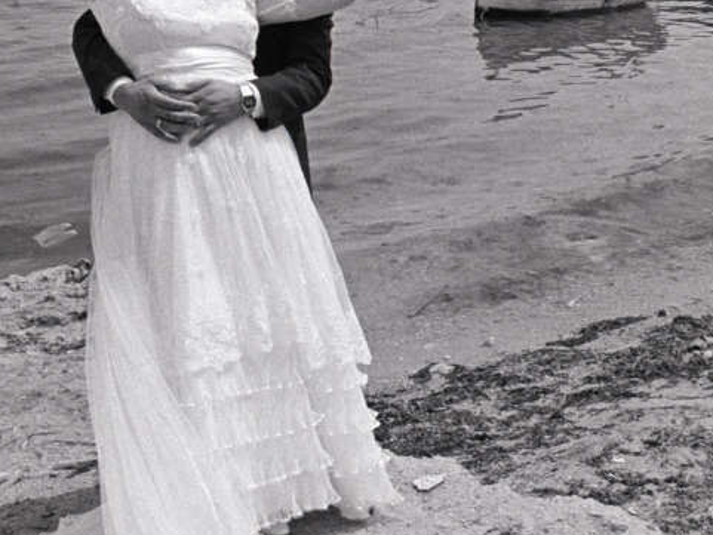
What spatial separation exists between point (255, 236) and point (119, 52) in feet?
1.39

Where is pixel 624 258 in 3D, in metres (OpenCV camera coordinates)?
(1.05, -0.04, 5.87)

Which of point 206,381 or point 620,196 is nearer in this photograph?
point 206,381

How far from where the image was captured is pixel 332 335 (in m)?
2.90

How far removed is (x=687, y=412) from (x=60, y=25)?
616 centimetres

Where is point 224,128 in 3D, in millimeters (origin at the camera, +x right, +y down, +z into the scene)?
(-242, -257, 2753)

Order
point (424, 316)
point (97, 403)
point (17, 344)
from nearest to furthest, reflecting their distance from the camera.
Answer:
point (97, 403), point (17, 344), point (424, 316)

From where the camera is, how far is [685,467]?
323 centimetres

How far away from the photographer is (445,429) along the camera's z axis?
12.5 feet

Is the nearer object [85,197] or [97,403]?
[97,403]

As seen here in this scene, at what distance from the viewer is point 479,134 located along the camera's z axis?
8.30 metres

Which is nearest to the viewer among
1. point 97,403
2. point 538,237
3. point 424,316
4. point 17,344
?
point 97,403

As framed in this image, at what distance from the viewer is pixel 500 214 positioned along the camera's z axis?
6.66m

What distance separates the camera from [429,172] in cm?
748

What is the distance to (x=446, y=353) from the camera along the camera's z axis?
469cm

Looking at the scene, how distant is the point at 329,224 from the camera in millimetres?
6613

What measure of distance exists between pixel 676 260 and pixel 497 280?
723 millimetres

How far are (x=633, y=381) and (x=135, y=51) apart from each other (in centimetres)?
181

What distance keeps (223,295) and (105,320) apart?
215mm

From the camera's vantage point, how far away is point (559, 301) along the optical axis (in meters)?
5.27

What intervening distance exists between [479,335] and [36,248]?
201cm

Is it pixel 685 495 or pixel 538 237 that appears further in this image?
pixel 538 237

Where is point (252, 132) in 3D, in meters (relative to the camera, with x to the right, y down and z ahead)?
(-0.19, -0.25, 2.78)
